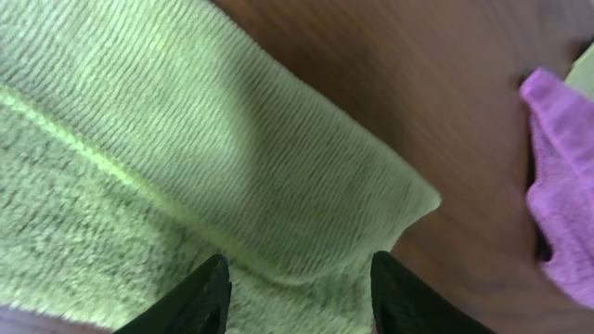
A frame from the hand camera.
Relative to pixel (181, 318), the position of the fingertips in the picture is higher.
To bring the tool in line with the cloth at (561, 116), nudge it right.
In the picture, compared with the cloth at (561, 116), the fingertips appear lower.
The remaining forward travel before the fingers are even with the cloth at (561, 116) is 16.9 cm.
